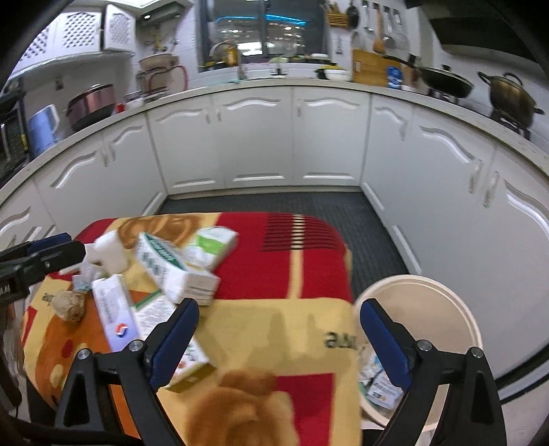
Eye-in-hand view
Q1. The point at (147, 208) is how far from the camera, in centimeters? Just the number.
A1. 114.3

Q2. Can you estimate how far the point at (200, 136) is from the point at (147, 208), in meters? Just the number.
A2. 0.558

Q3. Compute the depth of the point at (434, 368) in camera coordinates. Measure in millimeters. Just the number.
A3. 50

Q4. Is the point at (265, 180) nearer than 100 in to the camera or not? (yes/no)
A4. yes

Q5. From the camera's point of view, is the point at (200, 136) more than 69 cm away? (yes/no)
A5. yes

